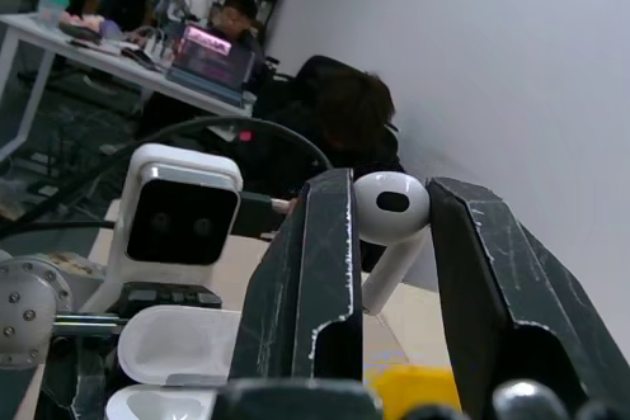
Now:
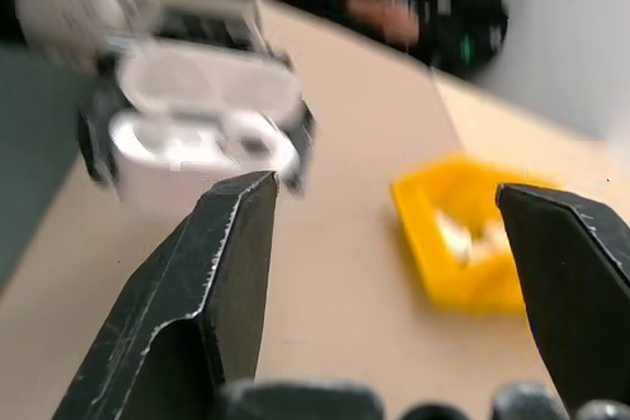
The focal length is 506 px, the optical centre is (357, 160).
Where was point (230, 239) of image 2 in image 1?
on the gripper
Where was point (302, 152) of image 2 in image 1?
out of view
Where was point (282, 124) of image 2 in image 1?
hidden
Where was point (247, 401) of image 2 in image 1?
on the gripper
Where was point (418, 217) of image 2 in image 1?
out of view
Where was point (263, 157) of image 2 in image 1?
out of view
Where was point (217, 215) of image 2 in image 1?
on the gripper
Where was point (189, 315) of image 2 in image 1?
on the gripper
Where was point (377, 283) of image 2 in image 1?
out of view
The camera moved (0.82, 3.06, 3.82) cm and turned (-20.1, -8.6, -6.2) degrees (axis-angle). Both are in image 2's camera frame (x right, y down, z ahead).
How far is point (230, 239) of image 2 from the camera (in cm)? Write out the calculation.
Match in image 1: it moves with the camera, so can't triangulate
Depth by eye: about 6.8 cm
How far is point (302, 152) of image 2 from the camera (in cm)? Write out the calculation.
Match in image 1: out of view, so can't triangulate
Depth by eye: about 15.8 cm
